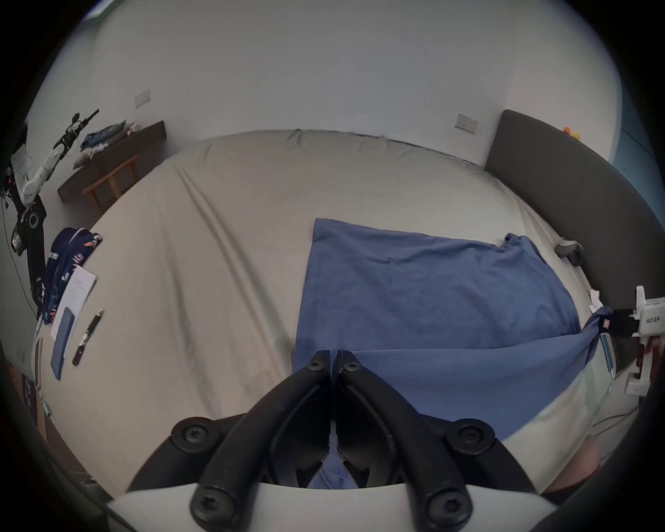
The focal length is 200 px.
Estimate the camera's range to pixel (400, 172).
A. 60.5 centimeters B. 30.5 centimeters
A.
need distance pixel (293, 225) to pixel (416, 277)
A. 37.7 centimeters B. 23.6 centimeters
B.
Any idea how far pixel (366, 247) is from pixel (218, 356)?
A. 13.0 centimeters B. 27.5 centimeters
B.
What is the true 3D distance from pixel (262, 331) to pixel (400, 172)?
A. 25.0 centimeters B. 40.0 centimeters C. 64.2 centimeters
C.
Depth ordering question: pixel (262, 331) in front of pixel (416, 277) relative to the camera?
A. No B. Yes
B.
